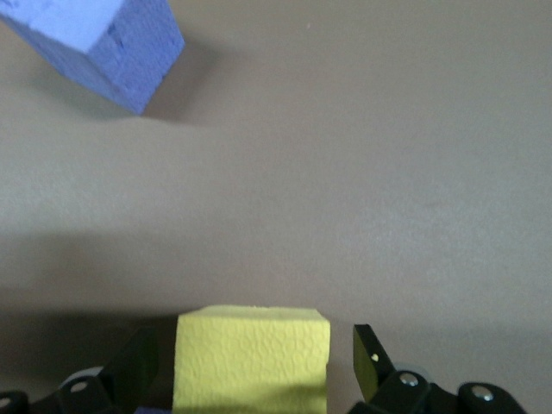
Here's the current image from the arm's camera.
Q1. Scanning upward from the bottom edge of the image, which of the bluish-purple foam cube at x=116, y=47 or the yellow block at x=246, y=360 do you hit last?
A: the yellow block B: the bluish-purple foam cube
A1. B

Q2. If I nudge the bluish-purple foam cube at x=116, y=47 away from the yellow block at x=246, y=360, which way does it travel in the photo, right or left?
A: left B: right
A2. A

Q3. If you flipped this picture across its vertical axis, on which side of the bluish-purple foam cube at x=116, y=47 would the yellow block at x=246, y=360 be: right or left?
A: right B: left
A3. B

